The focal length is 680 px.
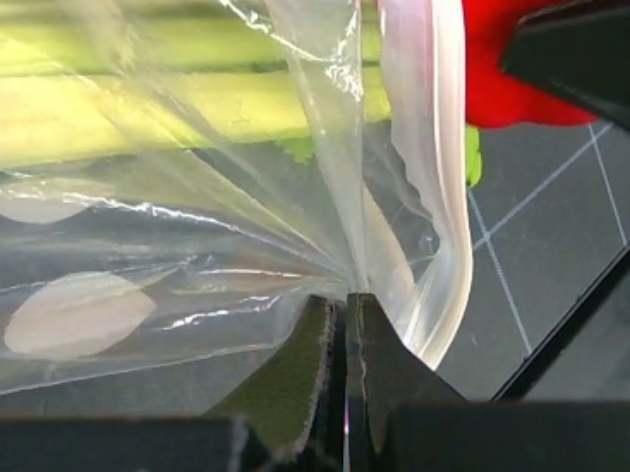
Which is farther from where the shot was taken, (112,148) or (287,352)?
(112,148)

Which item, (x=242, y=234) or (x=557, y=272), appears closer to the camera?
(x=242, y=234)

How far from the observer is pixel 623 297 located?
15.13 inches

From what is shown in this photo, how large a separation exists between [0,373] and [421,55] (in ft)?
0.51

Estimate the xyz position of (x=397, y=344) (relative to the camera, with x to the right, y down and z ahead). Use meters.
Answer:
(0.013, 0.017, 0.109)

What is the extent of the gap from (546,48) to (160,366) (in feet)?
0.54

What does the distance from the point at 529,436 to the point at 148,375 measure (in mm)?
210

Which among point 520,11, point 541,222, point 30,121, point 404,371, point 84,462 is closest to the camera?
point 84,462

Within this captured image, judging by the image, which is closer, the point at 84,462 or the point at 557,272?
the point at 84,462

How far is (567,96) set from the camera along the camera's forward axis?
136 mm

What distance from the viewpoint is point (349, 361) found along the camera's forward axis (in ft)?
0.34

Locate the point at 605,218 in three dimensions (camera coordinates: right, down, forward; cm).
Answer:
(16.6, -1.0, 37.6)

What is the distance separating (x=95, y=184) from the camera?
0.710ft

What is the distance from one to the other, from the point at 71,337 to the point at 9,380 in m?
0.02

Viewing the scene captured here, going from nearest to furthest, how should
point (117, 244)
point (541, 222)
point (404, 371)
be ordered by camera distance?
point (404, 371), point (117, 244), point (541, 222)

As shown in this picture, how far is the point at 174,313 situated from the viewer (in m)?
0.23

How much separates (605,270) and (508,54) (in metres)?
0.28

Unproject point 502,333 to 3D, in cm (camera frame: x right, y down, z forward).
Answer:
(9.2, 4.8, 32.7)

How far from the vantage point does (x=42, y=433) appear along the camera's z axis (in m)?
0.04

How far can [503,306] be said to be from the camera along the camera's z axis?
32.7 centimetres

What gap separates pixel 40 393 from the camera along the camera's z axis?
0.693 feet

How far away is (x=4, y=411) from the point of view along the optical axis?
8.13 inches

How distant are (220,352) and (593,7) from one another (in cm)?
17.1
